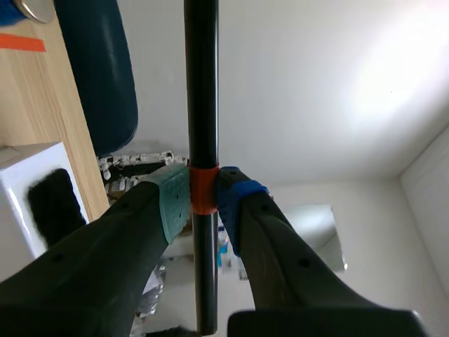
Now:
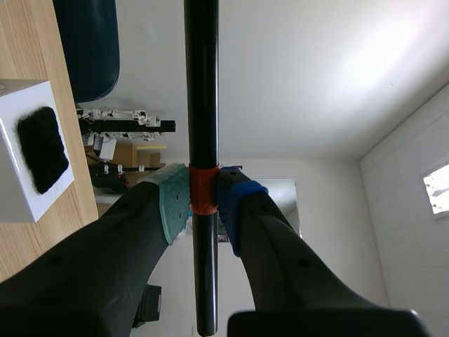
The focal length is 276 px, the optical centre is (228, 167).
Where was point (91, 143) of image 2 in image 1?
[123, 188]
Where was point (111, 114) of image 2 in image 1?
[139, 159]
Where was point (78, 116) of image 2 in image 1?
[109, 164]
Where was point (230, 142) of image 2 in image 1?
[258, 172]
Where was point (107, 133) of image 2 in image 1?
[137, 177]
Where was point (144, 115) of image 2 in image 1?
[170, 156]
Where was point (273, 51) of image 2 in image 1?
[291, 78]
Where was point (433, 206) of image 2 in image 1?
out of view
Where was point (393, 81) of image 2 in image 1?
[423, 90]
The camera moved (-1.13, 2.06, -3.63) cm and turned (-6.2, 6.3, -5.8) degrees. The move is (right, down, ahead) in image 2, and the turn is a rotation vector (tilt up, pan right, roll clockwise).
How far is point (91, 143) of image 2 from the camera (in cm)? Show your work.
Same point in image 1: (123, 188)
Lens distortion: small
Without the rotation = (123, 188) rotated by (6.2, -6.3, 5.8) degrees = (87, 146)
Disparity in x = 87 - 91 = -4 px, too small to triangulate
Depth ≈ 198.5 cm
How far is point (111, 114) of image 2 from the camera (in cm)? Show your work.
Same point in image 1: (139, 159)
Lens distortion: small
Without the rotation = (139, 159) rotated by (6.2, -6.3, 5.8) degrees = (106, 117)
Disparity in x = 106 - 111 = -5 px, too small to triangulate
Depth ≈ 180.7 cm
